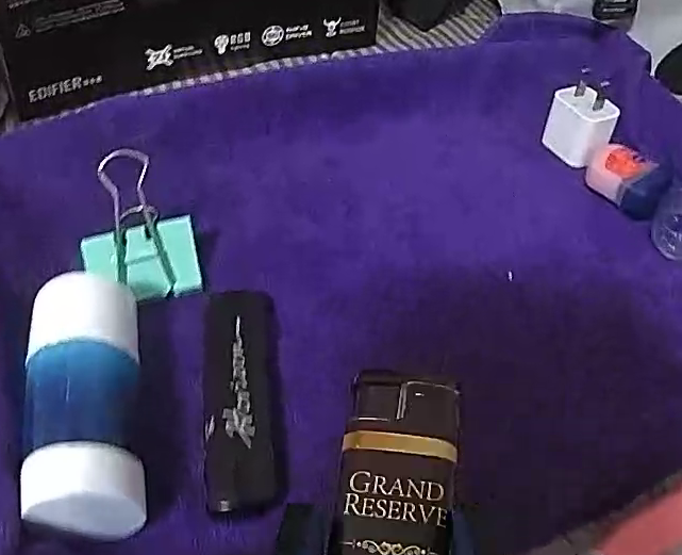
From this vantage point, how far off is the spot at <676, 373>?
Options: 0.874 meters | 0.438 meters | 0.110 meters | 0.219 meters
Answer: 0.219 meters
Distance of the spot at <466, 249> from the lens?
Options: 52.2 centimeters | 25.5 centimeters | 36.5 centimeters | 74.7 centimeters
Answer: 25.5 centimeters
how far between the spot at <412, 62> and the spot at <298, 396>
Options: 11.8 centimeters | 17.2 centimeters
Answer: 17.2 centimeters
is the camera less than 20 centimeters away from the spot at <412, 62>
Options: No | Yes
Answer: No
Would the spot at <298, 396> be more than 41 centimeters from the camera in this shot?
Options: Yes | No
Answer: No
